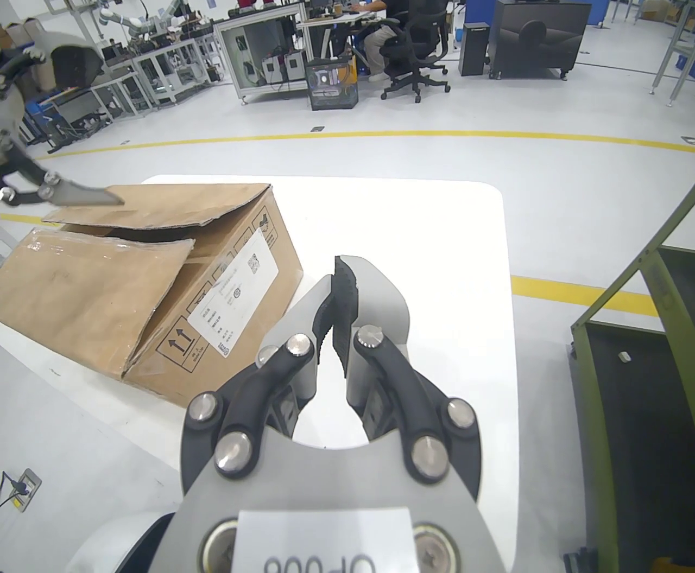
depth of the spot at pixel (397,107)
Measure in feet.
7.6 feet.
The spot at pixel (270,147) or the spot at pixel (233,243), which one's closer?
The spot at pixel (233,243).
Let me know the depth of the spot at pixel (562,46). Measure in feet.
7.0 feet.
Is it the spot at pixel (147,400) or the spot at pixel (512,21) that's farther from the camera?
The spot at pixel (512,21).
